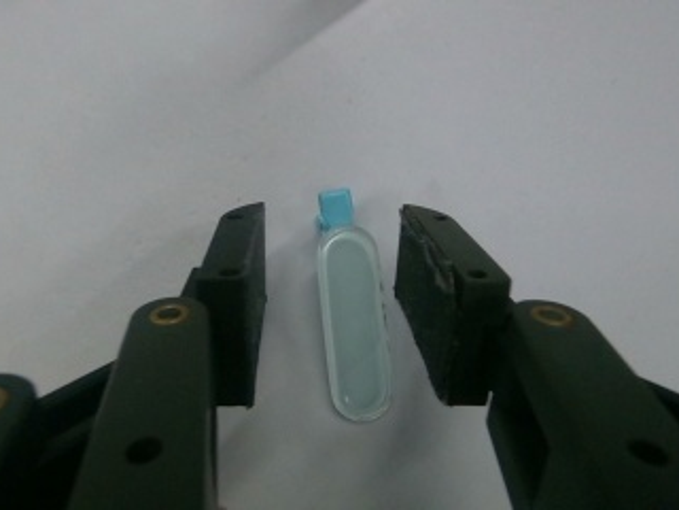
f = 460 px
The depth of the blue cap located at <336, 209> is 4.5 inches.
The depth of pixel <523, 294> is 4.7 inches.
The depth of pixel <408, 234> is 3.8 inches.
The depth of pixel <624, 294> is 4.8 inches.
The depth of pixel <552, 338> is 2.8 inches.
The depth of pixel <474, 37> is 5.6 inches.
